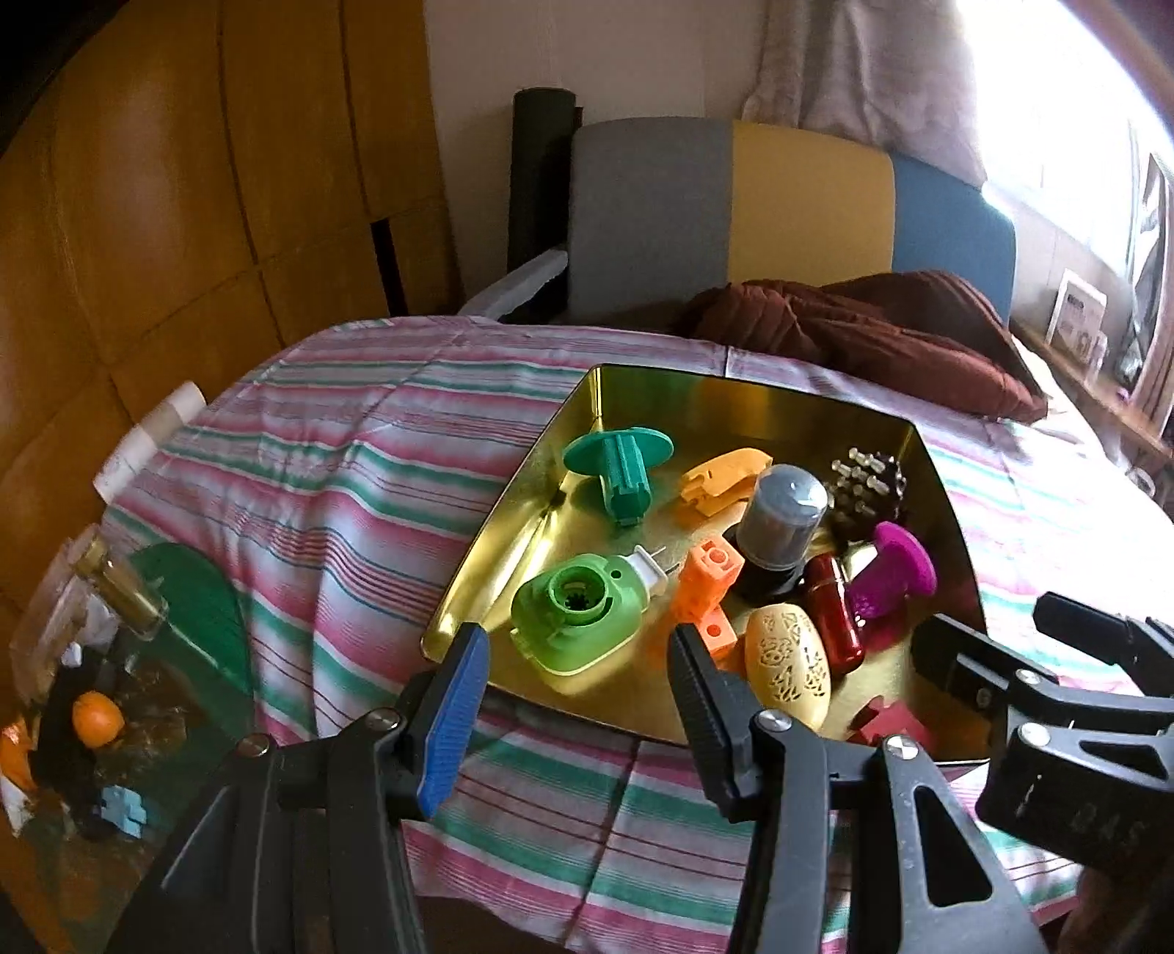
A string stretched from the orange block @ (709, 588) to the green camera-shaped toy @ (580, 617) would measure 60 millimetres.
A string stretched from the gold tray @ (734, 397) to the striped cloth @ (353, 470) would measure 326 millimetres.
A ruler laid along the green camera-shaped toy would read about 71 millimetres.
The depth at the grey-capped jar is 216 millimetres.
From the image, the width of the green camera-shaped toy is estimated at 50 millimetres.
